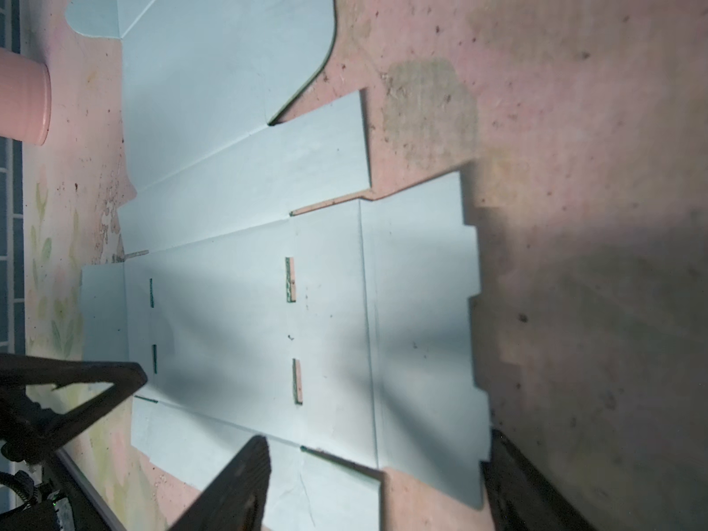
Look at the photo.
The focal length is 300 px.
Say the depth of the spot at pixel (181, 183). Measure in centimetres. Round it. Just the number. 20
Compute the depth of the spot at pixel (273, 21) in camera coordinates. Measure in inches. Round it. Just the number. 6
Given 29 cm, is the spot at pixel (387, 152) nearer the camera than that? yep
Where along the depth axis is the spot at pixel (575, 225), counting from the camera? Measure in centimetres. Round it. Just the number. 8
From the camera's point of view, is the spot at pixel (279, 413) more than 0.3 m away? nope
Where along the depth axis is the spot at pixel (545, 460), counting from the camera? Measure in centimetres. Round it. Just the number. 8
